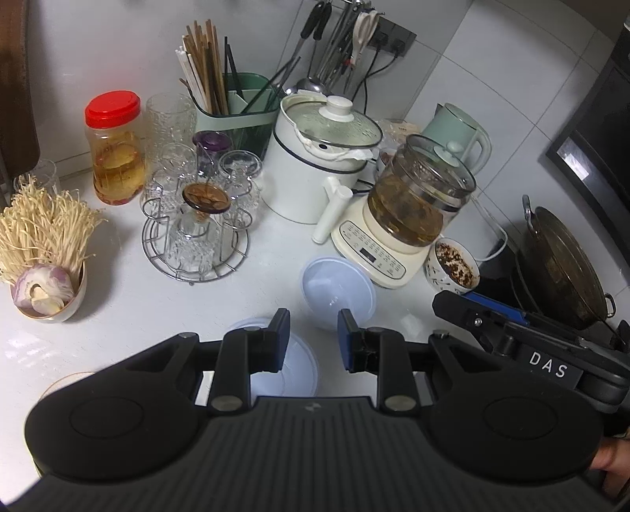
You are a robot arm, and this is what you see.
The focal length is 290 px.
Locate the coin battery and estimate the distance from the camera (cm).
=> I don't see the coin battery anywhere in the frame.
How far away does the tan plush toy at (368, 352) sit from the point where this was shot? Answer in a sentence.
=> I can't tell, because I don't see any tan plush toy.
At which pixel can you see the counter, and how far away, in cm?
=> (117, 315), 31.5 centimetres
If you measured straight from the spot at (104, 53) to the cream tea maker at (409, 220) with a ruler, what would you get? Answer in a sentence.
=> The distance is about 57.3 centimetres.
